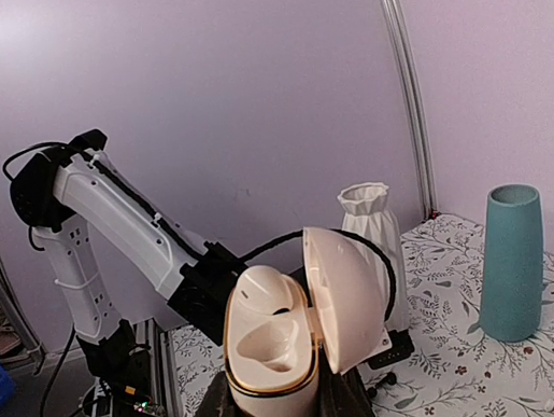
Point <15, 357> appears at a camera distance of 68.1 centimeters.
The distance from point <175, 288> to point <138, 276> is 43.9 centimeters.
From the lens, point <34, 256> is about 64.2 centimeters away.
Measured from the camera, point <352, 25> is 73.5 centimeters away.
